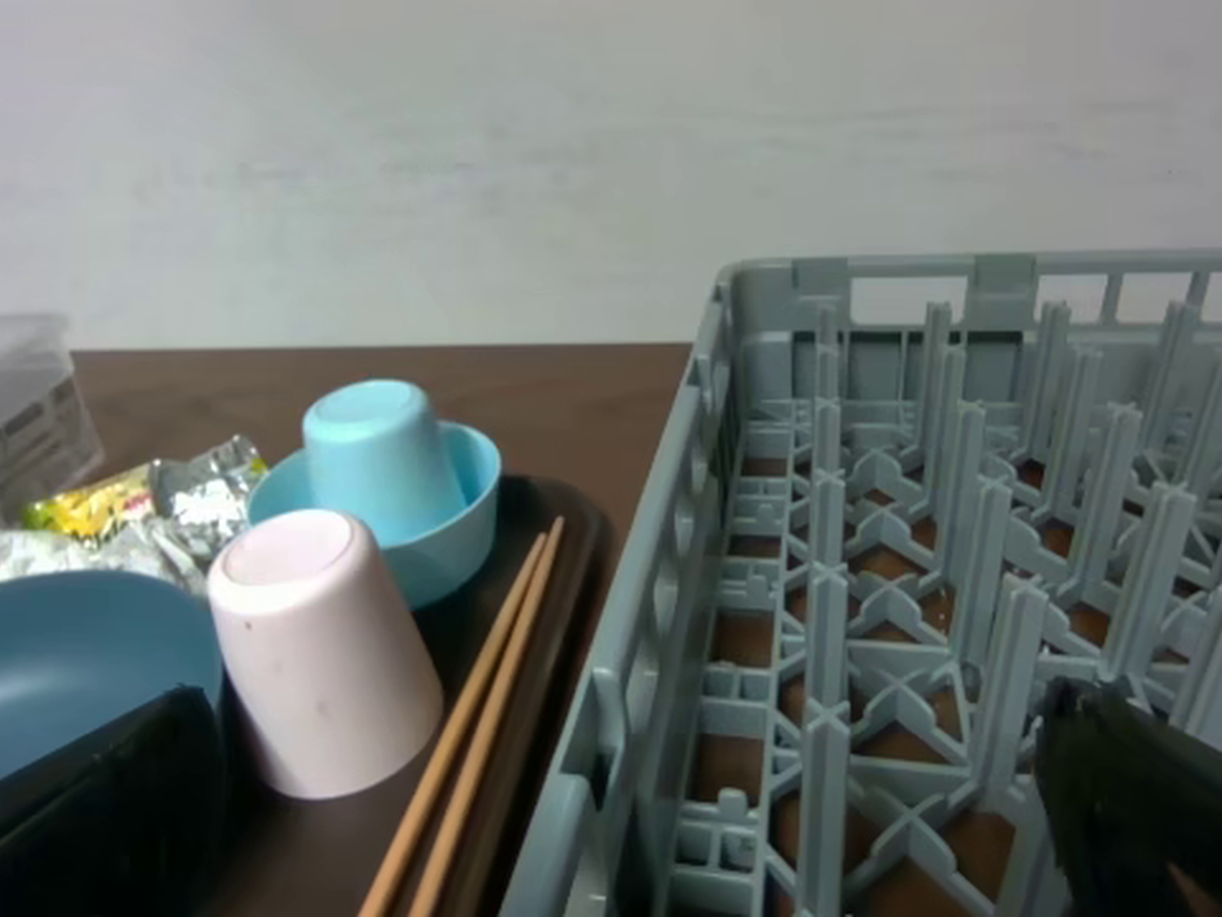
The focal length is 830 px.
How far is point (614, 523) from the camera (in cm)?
42.1
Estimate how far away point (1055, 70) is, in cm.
49.1
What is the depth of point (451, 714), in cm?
30.9
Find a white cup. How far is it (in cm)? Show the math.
Pixel: (327, 661)
Edges: (283, 514), (367, 785)
Apparent size = √((367 - 283)² + (785 - 514)²) = 284 px
Real size ≈ 9.9 cm
Depth = focal length × real size / apparent size = 830 × 9.9 / 284 = 28.9 cm
